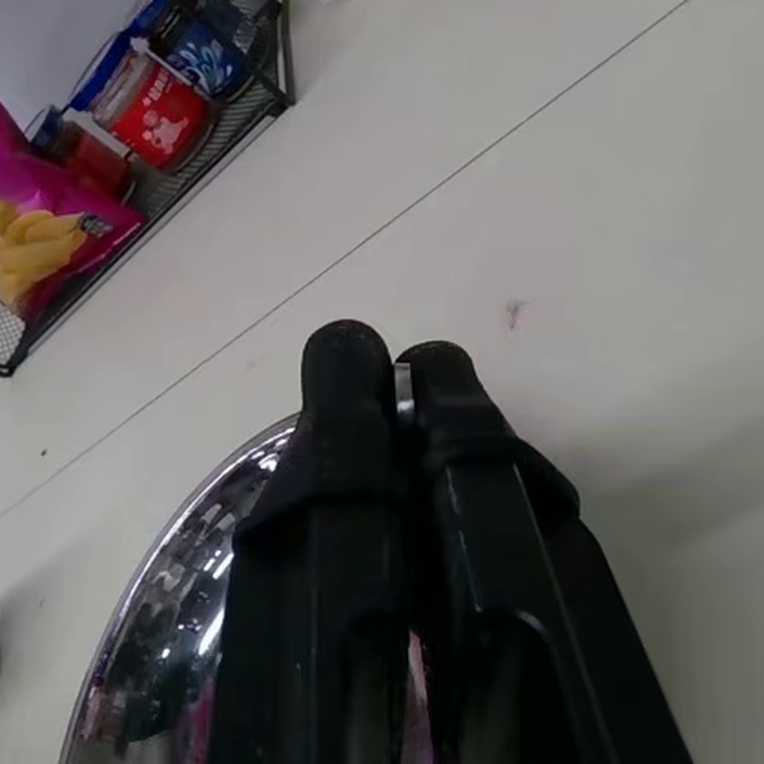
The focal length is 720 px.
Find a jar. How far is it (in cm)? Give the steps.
Position in the image: (150, 106)
Edges: (113, 79), (194, 144)
Size in the image = sqrt((194 - 113)^2 + (144 - 79)^2) = 104 px
Real size ≈ 6.2 cm
Distance from the camera = focal length * real size / size in the image = 720 * 6.2 / 104 = 42.9 cm
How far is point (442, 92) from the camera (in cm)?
28.4
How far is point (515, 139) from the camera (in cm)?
23.1
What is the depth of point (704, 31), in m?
0.194
